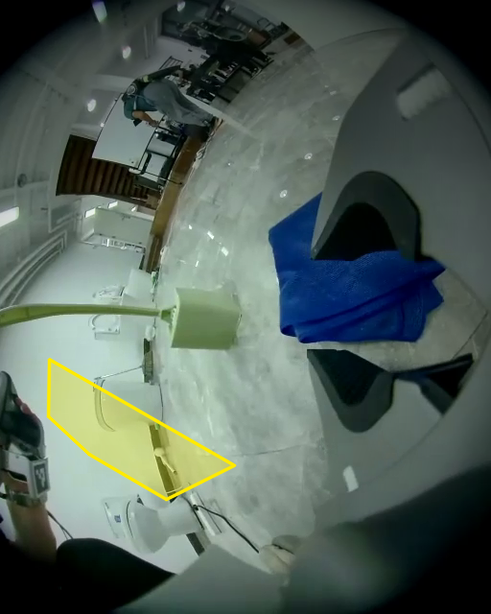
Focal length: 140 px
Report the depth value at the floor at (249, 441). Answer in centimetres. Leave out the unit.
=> 19.4
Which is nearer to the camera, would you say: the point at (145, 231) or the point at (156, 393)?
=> point at (156, 393)
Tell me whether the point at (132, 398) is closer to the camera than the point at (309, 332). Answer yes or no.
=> no
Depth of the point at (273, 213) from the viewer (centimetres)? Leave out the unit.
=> 21.7
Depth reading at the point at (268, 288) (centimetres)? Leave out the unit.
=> 20.9
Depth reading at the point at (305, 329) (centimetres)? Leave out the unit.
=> 14.1
